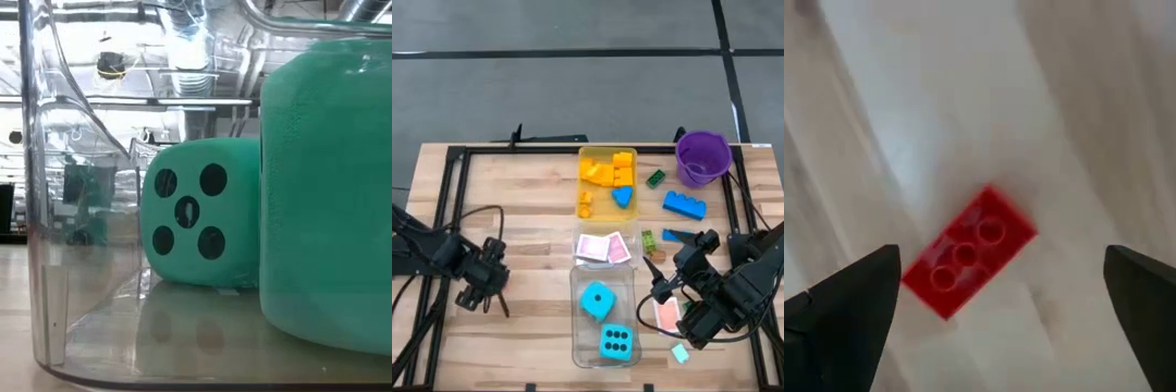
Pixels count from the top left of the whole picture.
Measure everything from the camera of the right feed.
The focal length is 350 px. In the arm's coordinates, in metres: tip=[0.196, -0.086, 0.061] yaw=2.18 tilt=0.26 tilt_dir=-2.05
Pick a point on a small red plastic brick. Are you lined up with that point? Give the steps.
Small red plastic brick: pixel (967, 250)
Where the gripper would land: (1011, 227)
Error right in the image ≈ -0.020 m
Error up in the image ≈ -0.012 m
Image right, in the arm's axes = (cos(yaw), sin(yaw)) = (cos(2.18), sin(2.18)) = (-0.572, 0.820)
Image up, in the arm's axes = (-sin(yaw), cos(yaw)) = (-0.820, -0.572)
Move = error right * image right + error up * image up = -0.020 * (-0.572, 0.820) + (-0.012) * (-0.820, -0.572) = (0.021, -0.010) m
Target = tip + move = (0.196, -0.086) + (0.021, -0.010) = (0.217, -0.096) m
Length of the move = sqrt(0.021^2 + (-0.010)^2) = 0.023 m
Lined up (within 0.02 m)? 0.023 >= 0.02, so no
